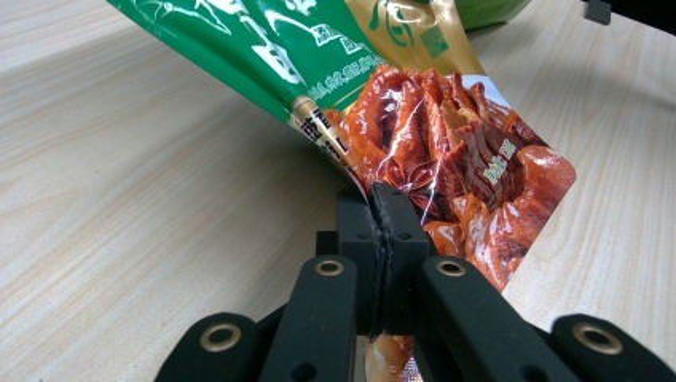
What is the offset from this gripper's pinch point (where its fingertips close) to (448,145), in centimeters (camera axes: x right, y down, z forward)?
(2.8, -2.3, 0.3)

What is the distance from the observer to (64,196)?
134 mm

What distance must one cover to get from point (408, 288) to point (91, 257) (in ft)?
0.367

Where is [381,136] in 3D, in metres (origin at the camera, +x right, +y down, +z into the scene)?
(0.014, -0.018, 0.115)

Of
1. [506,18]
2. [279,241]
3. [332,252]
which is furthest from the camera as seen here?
[506,18]

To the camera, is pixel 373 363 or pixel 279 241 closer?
pixel 373 363

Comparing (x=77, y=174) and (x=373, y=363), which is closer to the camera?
(x=373, y=363)

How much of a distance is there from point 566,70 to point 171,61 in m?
0.261

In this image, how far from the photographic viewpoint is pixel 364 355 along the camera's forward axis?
0.093 metres

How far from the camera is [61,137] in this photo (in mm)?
150

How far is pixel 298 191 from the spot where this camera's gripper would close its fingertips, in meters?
0.046

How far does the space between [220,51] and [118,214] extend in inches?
3.21

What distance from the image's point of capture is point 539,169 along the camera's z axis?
111mm

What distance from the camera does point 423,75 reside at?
0.442ft

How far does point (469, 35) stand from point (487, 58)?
27 mm

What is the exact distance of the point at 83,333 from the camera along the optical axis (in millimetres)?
107

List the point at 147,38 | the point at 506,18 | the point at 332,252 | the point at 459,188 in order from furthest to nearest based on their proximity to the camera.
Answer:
the point at 506,18 → the point at 147,38 → the point at 459,188 → the point at 332,252

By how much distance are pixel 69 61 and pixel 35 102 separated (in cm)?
3.4

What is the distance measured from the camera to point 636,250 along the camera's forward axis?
156 millimetres

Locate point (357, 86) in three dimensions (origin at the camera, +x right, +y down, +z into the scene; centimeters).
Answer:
(0.7, -3.7, 12.1)

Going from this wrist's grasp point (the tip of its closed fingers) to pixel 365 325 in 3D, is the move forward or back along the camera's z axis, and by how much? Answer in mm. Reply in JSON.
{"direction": "back", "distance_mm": 32}

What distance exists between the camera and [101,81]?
174 mm

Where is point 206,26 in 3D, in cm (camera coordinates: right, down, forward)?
(-3.5, -4.3, 9.0)

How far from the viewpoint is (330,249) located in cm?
9.0

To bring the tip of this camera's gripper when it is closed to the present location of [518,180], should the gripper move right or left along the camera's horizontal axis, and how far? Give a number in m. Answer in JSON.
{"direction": "right", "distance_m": 0.049}

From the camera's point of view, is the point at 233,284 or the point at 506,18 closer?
the point at 233,284

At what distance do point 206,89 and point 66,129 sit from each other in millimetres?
65
